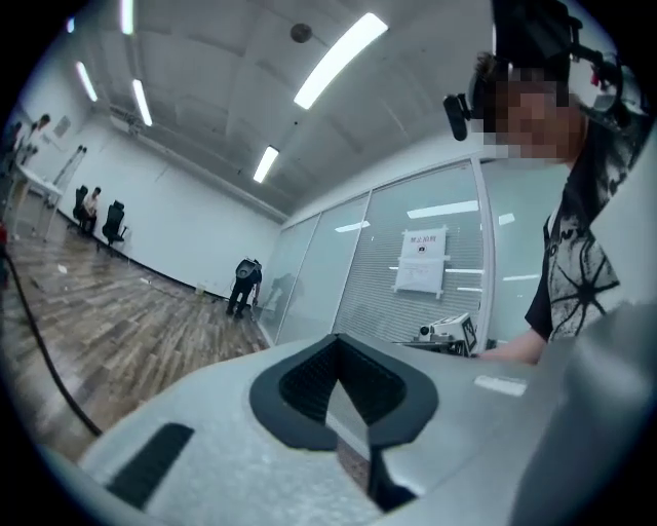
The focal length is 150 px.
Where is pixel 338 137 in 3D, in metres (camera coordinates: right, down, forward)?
(0.106, -2.220, 2.336)

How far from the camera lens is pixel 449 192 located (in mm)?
974

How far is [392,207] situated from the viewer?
1387 mm

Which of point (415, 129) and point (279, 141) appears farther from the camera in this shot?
point (279, 141)

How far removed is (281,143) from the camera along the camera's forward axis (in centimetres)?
278.4

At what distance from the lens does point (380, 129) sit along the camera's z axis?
1.98m

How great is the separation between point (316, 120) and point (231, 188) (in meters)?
2.61

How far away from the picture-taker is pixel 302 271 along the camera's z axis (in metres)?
2.30

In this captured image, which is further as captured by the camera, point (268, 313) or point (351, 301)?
point (268, 313)

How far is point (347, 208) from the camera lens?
6.629 feet

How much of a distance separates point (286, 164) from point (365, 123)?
2.12 metres

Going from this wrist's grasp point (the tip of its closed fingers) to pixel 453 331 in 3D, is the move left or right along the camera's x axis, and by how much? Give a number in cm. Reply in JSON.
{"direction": "right", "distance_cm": 18.1}

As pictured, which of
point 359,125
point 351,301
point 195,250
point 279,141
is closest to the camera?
point 351,301

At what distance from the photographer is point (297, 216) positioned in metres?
3.61

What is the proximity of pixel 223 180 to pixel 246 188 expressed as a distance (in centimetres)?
66.6

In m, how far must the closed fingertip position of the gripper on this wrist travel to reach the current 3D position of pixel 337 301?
1.42

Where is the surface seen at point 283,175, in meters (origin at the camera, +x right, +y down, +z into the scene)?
(-1.263, -2.273, 3.674)

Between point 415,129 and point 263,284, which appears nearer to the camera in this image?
point 415,129

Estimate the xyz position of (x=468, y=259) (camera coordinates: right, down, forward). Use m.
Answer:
(0.809, -0.016, 0.754)

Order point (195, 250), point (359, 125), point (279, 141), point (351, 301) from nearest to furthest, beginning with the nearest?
1. point (351, 301)
2. point (359, 125)
3. point (279, 141)
4. point (195, 250)

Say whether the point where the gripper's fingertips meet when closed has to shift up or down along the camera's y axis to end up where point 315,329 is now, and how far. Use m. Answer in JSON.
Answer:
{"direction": "down", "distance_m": 0.661}

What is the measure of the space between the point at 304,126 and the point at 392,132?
5.150 ft

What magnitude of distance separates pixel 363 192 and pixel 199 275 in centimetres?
413.6

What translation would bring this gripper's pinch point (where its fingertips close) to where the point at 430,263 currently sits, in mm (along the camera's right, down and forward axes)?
(647, -44, 830)

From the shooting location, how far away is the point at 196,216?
3137 millimetres

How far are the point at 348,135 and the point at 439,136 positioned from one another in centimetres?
161.6

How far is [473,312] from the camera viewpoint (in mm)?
644
